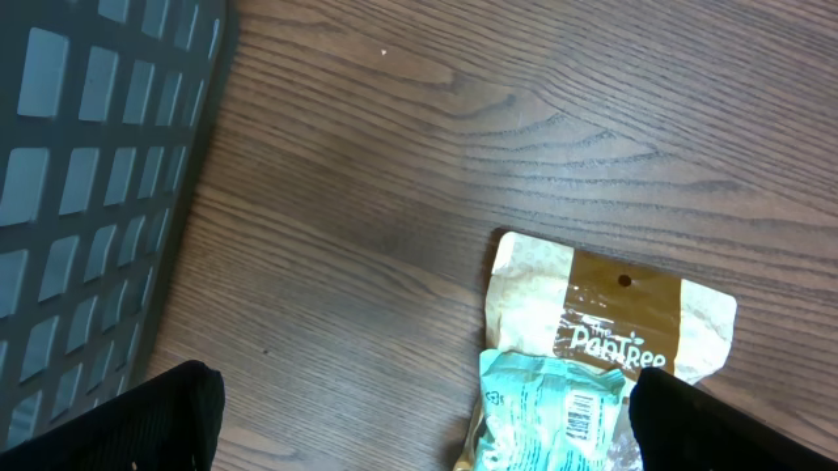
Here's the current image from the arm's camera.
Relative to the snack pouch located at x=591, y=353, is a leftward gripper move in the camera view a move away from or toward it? Away from
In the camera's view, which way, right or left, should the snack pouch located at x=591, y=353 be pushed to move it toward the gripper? Left
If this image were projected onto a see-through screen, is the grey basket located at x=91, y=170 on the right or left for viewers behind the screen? Right
